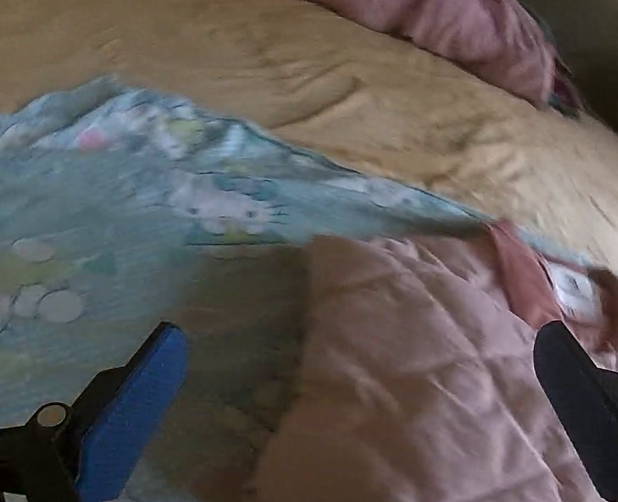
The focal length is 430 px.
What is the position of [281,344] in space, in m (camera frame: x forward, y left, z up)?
(0.281, 0.019, -0.063)

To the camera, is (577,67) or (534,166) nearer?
(534,166)

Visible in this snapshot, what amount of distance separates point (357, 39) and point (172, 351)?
3.329ft

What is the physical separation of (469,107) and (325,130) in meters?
0.47

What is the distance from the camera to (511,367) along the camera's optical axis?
0.23 meters

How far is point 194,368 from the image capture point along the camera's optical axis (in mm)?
249

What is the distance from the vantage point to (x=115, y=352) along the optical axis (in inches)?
9.35

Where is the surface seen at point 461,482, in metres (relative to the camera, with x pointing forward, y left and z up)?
(0.174, -0.069, -0.113)

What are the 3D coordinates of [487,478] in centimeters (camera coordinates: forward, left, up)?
(17.5, -8.3, -11.4)

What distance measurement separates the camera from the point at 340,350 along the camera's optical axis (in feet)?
0.74

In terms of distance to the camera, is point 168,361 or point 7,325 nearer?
point 168,361

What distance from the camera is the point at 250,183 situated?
37.0 cm

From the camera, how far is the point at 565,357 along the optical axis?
8.5 centimetres

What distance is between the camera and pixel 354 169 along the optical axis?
0.47m

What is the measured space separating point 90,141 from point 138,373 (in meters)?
0.35

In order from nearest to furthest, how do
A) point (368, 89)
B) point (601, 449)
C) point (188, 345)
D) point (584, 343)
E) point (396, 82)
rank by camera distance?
1. point (601, 449)
2. point (188, 345)
3. point (584, 343)
4. point (368, 89)
5. point (396, 82)

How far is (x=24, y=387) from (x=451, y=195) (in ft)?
1.59

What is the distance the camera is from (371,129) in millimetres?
577

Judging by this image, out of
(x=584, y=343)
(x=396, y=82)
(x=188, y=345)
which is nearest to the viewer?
(x=188, y=345)

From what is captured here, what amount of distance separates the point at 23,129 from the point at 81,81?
0.449 ft

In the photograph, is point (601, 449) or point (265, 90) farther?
point (265, 90)

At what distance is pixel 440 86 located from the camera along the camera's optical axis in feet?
2.87
